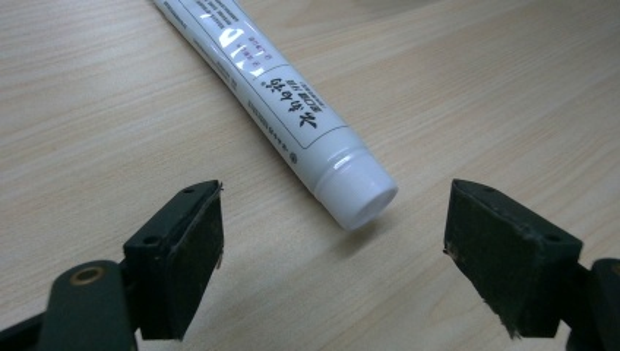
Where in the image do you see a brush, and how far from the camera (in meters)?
brush not visible
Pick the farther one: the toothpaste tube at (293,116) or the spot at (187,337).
the toothpaste tube at (293,116)
